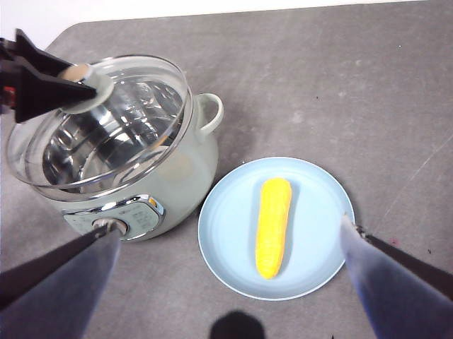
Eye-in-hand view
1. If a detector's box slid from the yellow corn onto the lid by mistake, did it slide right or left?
left
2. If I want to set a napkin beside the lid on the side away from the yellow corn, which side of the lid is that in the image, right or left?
left
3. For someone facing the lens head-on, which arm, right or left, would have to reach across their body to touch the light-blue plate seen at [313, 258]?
right
